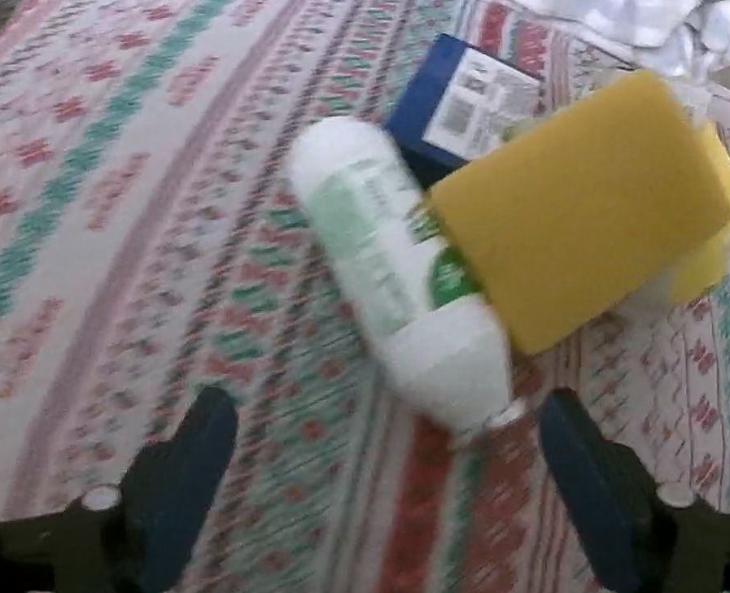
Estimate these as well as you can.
- the green label seen at (391, 254) distance to camera: 14 cm
- further back: the yellow sponge seen at (579, 213) or the blue box seen at (456, 99): The blue box
- distance from point (561, 98) to the green label seen at (391, 254): 19 cm
- depth order point (504, 73) vs point (104, 342) - farther: Point (504, 73)
- point (561, 98) camera distance: 26 cm
- depth of point (61, 444): 13 cm
- farther from lens, point (378, 93) or point (498, 293): Point (378, 93)
